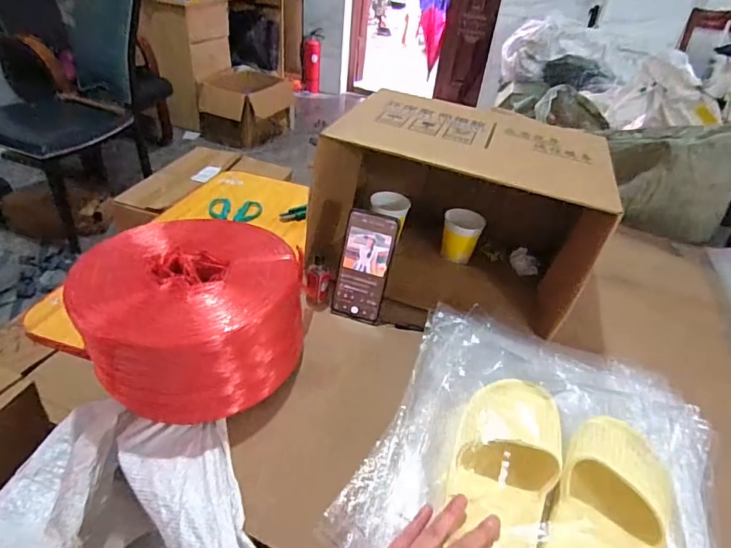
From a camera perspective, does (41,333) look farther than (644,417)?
Yes

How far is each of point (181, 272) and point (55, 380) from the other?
61.0 cm

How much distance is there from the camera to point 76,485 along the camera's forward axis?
51.7 cm

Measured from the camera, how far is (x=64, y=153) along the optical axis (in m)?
1.795

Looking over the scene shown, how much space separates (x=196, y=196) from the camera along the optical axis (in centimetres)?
104.9

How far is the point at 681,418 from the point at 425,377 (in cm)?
33.5

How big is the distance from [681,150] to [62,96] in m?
2.305

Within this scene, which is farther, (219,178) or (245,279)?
(219,178)

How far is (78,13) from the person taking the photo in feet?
6.589

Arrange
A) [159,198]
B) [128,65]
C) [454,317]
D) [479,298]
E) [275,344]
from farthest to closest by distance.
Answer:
[128,65] → [159,198] → [479,298] → [454,317] → [275,344]

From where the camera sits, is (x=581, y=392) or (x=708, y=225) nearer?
(x=581, y=392)

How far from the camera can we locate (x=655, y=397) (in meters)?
0.633

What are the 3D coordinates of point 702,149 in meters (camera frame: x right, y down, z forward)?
(0.744, -0.274, 1.036)

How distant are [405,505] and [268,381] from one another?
22.0 centimetres

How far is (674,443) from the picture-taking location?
1.898 ft

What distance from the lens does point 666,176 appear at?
42.53 inches

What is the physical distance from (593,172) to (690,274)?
0.550 m

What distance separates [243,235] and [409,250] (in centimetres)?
36.2

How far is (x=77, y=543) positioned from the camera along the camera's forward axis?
1.626ft

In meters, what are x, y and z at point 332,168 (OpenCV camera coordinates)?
(-0.050, -0.161, 0.716)

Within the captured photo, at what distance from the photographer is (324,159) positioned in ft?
2.262

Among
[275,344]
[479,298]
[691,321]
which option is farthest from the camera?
[691,321]

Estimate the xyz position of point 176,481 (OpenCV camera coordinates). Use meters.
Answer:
(-0.196, 0.216, 0.489)
